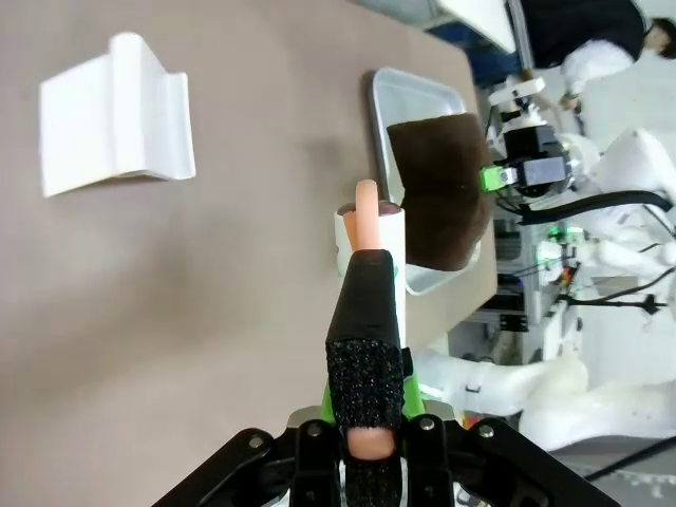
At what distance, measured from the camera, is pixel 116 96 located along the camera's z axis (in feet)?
0.73

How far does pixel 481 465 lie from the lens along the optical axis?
9.6 cm

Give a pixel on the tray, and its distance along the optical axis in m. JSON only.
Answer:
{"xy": [417, 91], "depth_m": 0.639}

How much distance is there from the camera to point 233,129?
0.39m

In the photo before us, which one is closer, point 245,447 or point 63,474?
point 245,447

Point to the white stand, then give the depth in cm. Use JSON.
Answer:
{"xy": [117, 116], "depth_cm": 22.5}

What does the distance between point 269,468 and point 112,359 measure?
0.27 meters

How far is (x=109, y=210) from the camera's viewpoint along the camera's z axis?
0.30 meters

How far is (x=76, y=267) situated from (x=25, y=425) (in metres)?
0.15

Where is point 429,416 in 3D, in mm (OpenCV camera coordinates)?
(28, 49, 110)

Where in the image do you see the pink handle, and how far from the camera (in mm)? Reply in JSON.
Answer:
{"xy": [365, 203], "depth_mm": 203}

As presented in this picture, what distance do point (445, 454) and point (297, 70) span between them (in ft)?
1.53

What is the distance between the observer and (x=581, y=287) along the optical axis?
2.07m

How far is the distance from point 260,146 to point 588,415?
71.6 cm

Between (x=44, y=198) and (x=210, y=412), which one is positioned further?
(x=210, y=412)

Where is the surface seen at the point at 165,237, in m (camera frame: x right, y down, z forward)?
(-0.163, -0.021, 0.337)

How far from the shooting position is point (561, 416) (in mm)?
595

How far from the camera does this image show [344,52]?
0.51m

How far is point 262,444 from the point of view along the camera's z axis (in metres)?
0.10

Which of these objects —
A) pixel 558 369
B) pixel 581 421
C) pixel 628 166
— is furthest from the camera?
pixel 558 369
